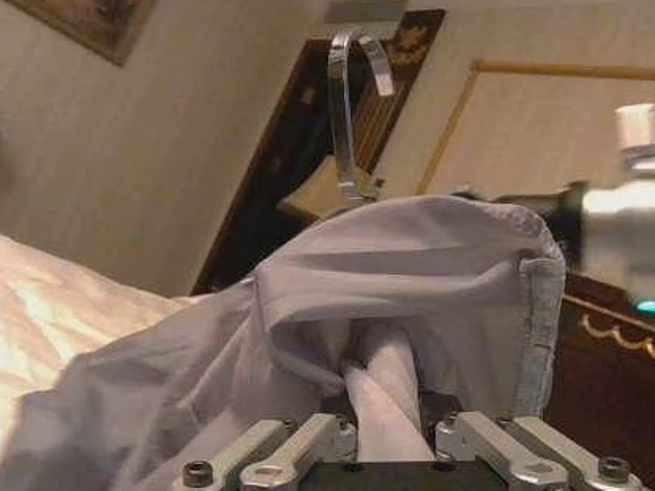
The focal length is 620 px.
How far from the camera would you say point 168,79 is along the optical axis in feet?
12.02

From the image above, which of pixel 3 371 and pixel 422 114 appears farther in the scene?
pixel 422 114

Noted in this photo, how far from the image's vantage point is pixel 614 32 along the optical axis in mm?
2392

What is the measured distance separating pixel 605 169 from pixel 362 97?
153.5 centimetres

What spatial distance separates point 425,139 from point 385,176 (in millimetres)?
264

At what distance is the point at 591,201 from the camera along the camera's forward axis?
0.43m

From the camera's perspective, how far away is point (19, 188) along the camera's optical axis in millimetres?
3344

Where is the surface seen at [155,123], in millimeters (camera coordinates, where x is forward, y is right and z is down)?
(3681, -1001, -708)

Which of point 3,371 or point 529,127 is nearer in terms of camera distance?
point 3,371

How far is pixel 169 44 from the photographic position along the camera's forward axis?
11.877 ft

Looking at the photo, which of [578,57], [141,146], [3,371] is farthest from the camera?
[141,146]

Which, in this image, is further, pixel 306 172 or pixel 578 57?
pixel 306 172

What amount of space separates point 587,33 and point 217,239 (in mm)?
2484

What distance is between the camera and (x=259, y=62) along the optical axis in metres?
3.97

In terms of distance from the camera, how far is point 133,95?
356.9cm

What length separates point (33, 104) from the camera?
10.792 ft

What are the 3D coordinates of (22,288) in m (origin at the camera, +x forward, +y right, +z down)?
(1.200, -0.580, 0.082)

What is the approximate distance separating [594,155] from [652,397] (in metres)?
0.92

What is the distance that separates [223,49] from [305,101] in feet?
1.94

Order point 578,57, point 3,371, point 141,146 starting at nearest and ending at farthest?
1. point 3,371
2. point 578,57
3. point 141,146

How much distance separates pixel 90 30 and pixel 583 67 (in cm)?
247.7

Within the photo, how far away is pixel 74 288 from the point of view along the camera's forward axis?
1420 mm

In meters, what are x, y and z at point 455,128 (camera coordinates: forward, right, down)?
(2.831, 0.583, -0.532)
